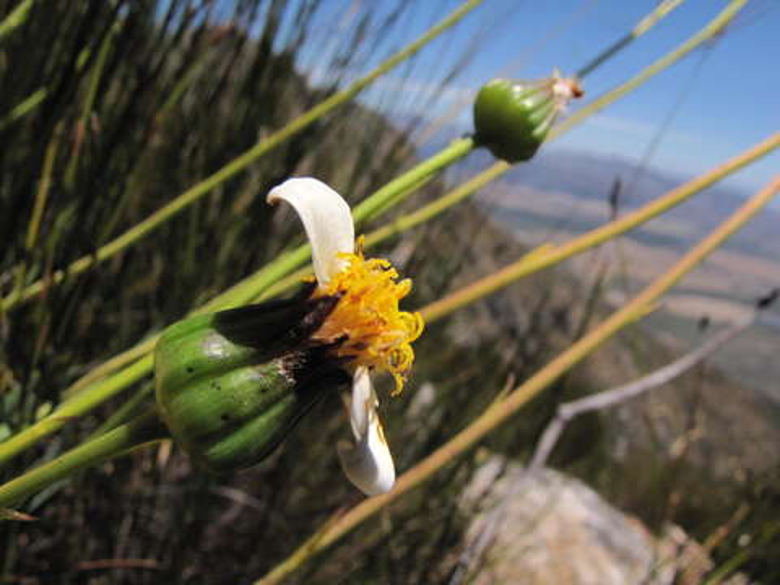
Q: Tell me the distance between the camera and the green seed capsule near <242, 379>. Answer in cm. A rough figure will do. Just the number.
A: 7
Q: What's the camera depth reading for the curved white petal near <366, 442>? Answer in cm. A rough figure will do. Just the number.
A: 7
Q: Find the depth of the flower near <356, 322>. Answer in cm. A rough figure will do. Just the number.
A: 7
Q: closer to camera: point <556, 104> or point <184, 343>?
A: point <184, 343>
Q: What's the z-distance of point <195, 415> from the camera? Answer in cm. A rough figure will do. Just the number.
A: 6
